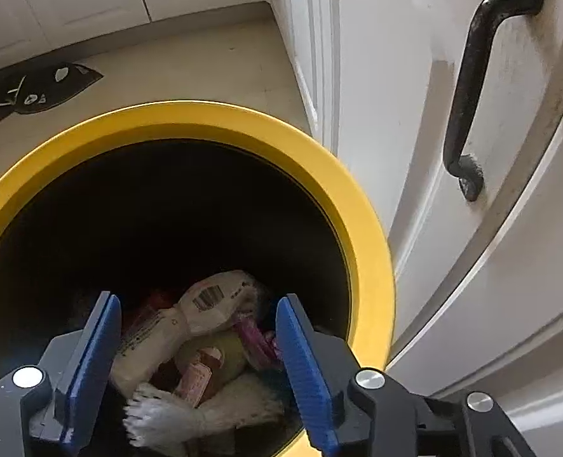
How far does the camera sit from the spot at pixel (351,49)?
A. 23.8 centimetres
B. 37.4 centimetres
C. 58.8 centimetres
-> B
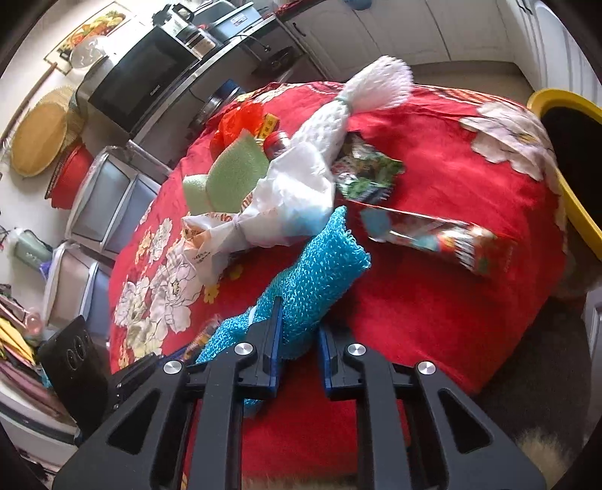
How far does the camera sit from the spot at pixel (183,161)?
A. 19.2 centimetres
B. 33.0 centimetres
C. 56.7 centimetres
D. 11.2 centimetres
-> C
